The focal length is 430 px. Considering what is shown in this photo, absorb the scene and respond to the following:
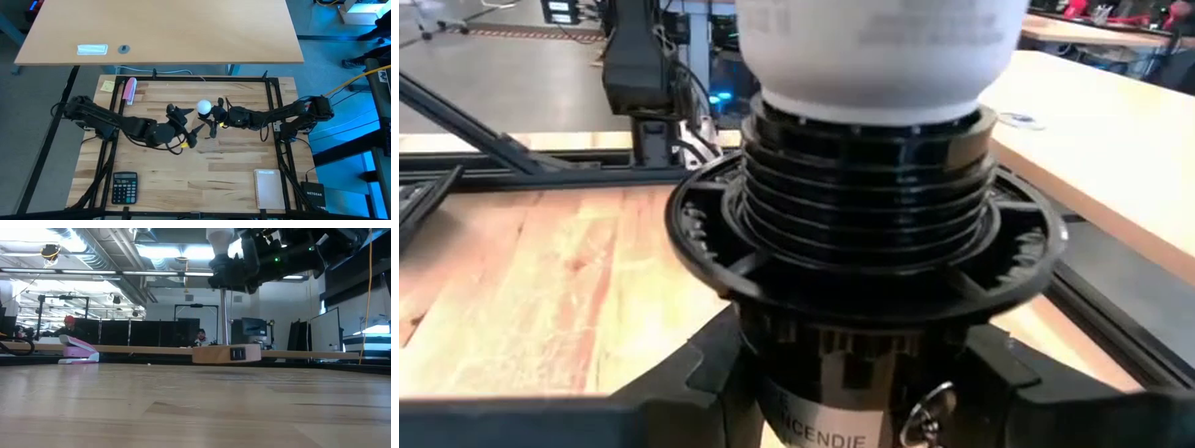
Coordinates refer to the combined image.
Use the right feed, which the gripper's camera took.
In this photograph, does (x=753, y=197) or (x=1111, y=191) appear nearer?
(x=753, y=197)

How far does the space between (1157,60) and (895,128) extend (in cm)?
322.2

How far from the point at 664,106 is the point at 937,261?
479mm

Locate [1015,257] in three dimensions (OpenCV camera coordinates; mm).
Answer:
(36, 6, 70)

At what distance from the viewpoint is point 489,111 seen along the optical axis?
2.397m

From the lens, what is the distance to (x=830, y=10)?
0.054 meters

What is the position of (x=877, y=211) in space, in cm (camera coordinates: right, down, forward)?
(1.2, -0.2, 6.2)

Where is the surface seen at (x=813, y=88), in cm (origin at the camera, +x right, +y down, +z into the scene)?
(0.2, -1.9, 6.1)

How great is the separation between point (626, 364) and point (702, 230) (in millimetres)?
274

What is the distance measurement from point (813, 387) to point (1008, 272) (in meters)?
0.037

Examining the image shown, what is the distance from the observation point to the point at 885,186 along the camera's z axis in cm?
6.1

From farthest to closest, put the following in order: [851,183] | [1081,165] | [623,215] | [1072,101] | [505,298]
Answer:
[1072,101], [1081,165], [623,215], [505,298], [851,183]

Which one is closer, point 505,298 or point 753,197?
point 753,197

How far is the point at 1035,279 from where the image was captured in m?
0.063

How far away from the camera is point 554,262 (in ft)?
1.296

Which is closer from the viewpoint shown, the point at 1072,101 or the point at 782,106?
the point at 782,106

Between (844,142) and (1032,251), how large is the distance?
38mm

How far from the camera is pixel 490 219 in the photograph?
1.453 ft

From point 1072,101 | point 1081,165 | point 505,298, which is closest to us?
point 505,298

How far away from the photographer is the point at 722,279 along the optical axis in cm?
6.2

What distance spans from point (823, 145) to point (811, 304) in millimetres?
22

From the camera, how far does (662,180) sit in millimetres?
528

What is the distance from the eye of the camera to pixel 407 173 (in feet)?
1.552
